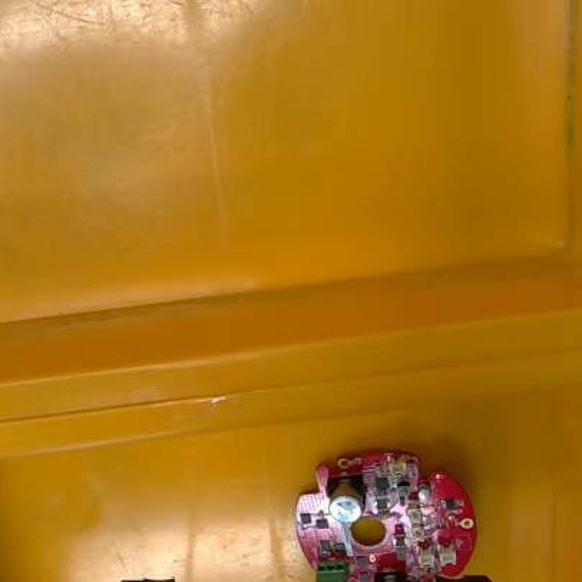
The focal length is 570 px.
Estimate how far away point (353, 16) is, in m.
0.221
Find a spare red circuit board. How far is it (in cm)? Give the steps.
Pixel: (386, 542)
Opposite edges: (300, 496), (466, 564)
Apparent span = sqrt((466 - 300)^2 + (564 - 496)^2) = 179 px
Real span ≈ 9.2 cm
Depth = focal length * real span / apparent span = 570 * 9.2 / 179 = 29.3 cm
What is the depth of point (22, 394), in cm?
20.2
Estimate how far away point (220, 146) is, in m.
0.236
